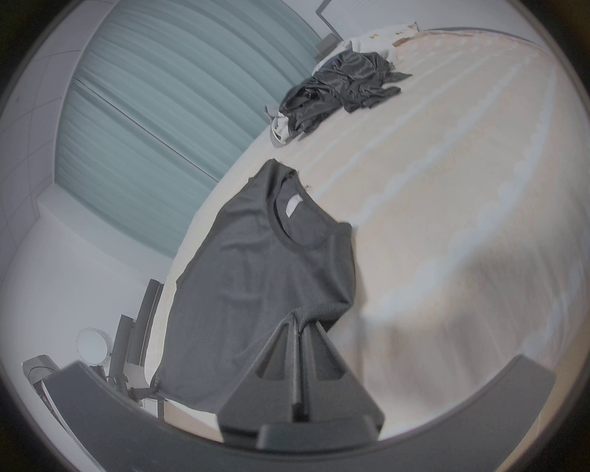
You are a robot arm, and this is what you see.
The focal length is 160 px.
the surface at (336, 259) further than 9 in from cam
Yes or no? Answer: No.
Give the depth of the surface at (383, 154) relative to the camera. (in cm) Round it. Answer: 16 cm.
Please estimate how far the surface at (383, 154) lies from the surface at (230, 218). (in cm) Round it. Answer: 35 cm.
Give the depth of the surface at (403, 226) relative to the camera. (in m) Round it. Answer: 0.11 m.
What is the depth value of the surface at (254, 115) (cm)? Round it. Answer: 121 cm.
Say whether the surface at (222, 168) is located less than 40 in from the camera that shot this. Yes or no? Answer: No.
